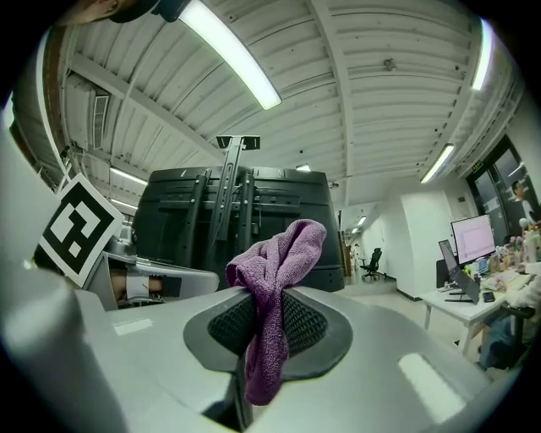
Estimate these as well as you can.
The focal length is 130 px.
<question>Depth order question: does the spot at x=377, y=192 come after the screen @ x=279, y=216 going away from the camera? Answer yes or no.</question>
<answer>yes</answer>
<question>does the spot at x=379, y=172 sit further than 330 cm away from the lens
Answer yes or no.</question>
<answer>no</answer>
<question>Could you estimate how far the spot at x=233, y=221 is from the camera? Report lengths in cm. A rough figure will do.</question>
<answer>50 cm or so.</answer>
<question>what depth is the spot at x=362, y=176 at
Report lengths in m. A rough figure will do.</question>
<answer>Somewhere near 2.28 m.</answer>
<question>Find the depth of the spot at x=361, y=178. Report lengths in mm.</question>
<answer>Somewhere near 2366 mm.</answer>
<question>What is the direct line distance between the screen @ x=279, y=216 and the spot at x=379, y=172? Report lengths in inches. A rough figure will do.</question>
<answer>I get 113 in.</answer>
